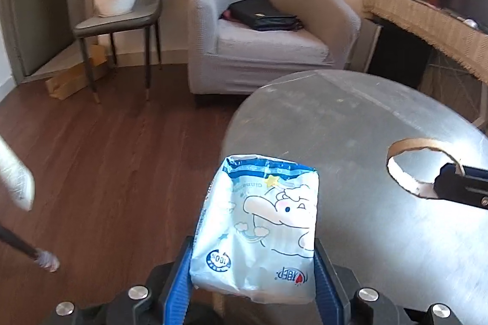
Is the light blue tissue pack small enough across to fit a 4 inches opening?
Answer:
yes
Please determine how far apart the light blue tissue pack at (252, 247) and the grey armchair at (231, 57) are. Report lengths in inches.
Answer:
about 38.7 inches
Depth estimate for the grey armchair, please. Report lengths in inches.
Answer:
about 37.5 inches
